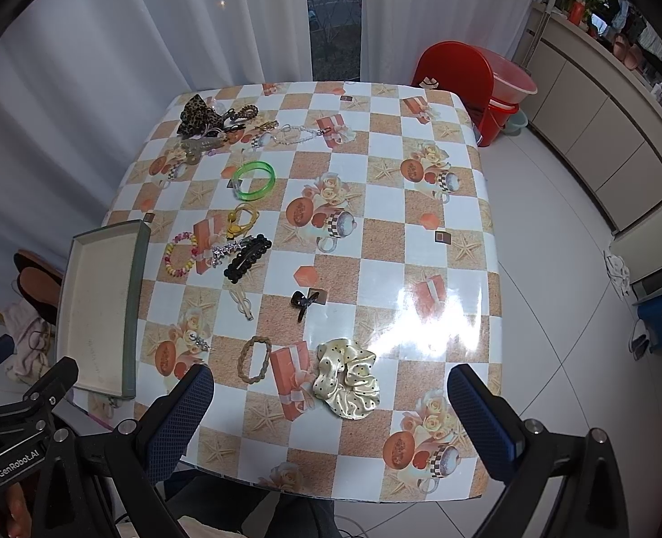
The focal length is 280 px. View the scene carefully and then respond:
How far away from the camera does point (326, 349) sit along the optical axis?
0.312 meters

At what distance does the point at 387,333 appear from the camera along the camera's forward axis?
349 millimetres

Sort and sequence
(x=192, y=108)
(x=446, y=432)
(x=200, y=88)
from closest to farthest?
(x=446, y=432)
(x=192, y=108)
(x=200, y=88)

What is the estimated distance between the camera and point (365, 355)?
1.010 feet

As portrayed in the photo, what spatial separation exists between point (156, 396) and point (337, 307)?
305 millimetres

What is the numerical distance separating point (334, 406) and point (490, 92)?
1154 millimetres

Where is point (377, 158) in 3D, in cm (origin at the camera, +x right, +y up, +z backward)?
(8.1, 19.3, -45.4)

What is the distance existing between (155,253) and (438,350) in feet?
1.528

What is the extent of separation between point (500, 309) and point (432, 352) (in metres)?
0.125

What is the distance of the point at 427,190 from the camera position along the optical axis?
427mm

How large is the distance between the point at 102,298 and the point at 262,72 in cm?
61.6

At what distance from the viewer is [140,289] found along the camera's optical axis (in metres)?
0.381

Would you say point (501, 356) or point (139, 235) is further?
point (139, 235)

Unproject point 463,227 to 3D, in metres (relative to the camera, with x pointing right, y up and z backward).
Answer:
(0.205, 0.068, -0.396)

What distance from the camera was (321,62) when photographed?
1.759 meters

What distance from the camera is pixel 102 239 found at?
1.356ft

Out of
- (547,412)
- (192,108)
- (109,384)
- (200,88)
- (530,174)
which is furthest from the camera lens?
(530,174)

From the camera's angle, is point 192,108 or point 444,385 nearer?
point 444,385

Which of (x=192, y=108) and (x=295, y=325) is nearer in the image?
(x=295, y=325)

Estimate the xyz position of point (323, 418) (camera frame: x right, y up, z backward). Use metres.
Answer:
(-0.009, -0.187, -0.312)

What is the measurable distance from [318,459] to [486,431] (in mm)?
295

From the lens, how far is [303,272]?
0.383 meters

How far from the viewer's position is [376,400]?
0.303 metres
